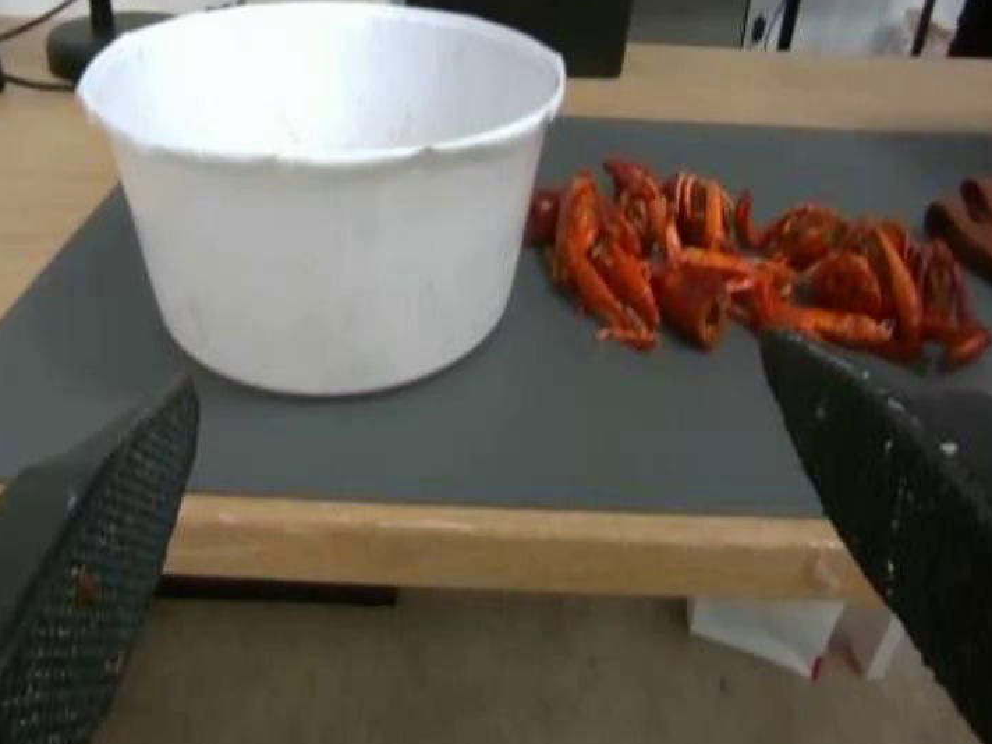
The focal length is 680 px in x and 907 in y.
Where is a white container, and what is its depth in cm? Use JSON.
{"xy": [277, 177], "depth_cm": 25.3}
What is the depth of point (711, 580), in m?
0.272
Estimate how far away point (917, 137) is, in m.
0.628
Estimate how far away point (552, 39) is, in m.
0.697
